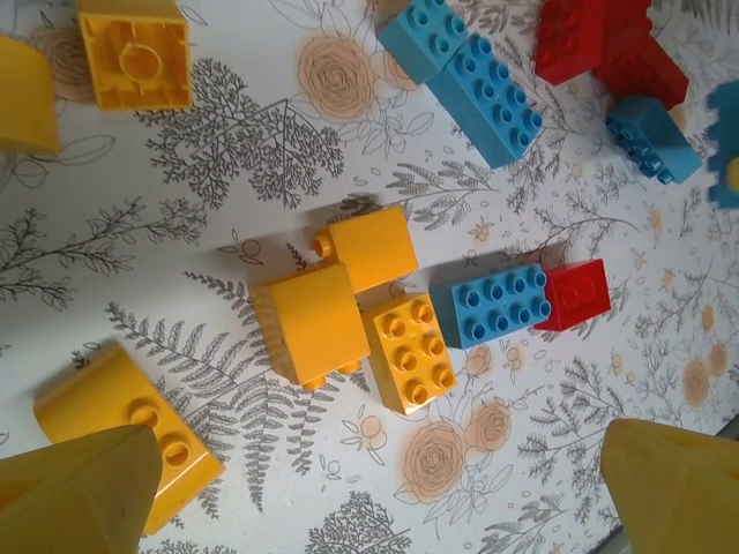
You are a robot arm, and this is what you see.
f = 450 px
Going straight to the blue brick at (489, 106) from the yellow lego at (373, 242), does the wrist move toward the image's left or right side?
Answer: Right.
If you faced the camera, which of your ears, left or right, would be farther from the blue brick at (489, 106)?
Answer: Right.
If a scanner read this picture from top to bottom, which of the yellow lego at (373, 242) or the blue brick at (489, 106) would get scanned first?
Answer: The blue brick.
